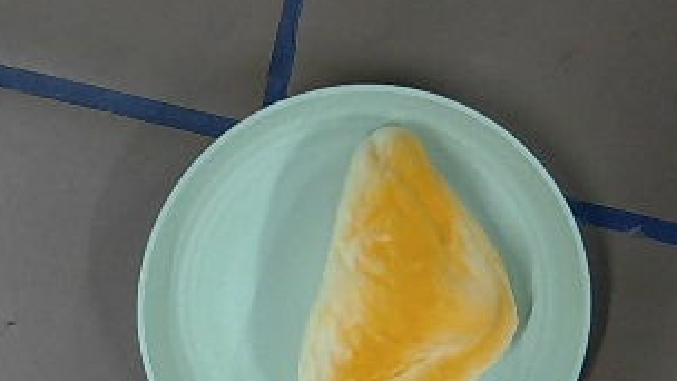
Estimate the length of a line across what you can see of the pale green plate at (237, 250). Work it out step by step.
Actual span ~ 19.9 cm
Edge pixels: (139, 307), (589, 307)
Apparent span = 589 - 139 = 450 px
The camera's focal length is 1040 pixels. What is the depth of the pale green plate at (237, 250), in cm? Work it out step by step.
Depth = focal length * actual span / apparent span = 1040 * 19.9 / 450 = 46.0 cm
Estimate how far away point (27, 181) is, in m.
0.47
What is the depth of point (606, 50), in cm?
46.5
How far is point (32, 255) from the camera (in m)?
0.47
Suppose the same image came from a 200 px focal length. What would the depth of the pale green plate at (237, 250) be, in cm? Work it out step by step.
Depth = focal length * actual span / apparent span = 200 * 19.9 / 450 = 8.8 cm
